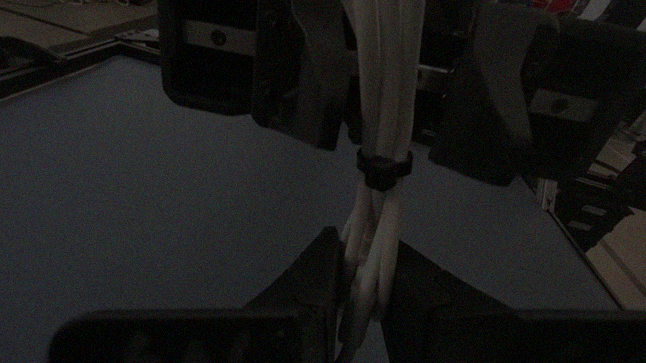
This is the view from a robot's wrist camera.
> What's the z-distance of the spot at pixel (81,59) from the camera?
496 millimetres
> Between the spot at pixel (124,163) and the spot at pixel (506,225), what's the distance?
496 millimetres
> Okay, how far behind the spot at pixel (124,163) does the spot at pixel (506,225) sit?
108 millimetres
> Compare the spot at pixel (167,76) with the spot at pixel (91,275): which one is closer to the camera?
the spot at pixel (167,76)
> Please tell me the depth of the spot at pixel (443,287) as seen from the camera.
67 millimetres
